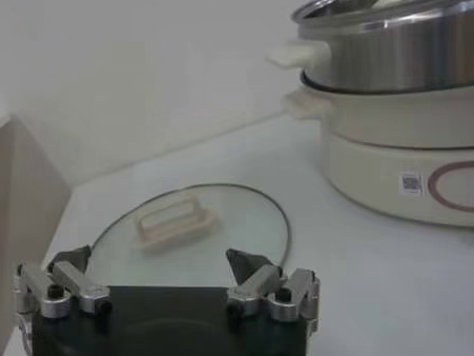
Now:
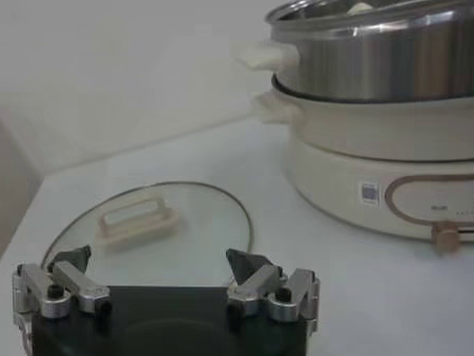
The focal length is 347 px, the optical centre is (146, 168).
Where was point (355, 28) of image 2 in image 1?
[386, 21]
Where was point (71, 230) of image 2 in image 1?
[107, 235]
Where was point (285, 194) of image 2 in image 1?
[319, 190]
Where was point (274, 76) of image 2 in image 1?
[303, 73]
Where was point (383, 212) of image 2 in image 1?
[427, 201]
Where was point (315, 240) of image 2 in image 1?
[355, 234]
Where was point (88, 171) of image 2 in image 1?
[117, 178]
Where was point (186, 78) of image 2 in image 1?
[209, 82]
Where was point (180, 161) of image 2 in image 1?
[208, 164]
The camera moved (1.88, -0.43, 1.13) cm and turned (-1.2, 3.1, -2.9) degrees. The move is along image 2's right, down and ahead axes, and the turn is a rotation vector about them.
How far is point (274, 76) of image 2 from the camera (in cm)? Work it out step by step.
In image 1: (303, 73)
Lens distortion: small
Without the rotation = (303, 73) rotated by (1.2, -3.1, 2.9) degrees = (286, 75)
Shift in x = 286 − 274 = 12 px
Pixels from centre = 286 − 146 = 140 px
Depth = (focal length × move right − pixels from centre × move ahead) ÷ shift = (347 × 1.88 − 140 × 1.13) ÷ 12 = (652.36 − 158.2) ÷ 12 = 494.16 ÷ 12 = 41.2 cm
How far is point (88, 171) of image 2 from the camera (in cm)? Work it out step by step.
In image 1: (117, 178)
Lens distortion: small
Without the rotation = (117, 178) rotated by (1.2, -3.1, 2.9) degrees = (98, 169)
Shift in x = 98 − 88 = 10 px
Pixels from centre = 98 − 146 = -48 px
Depth = (focal length × move right − pixels from centre × move ahead) ÷ shift = (347 × 1.88 − (-48) × 1.13) ÷ 10 = (652.36 − (-54.24)) ÷ 10 = 706.6 ÷ 10 = 70.7 cm
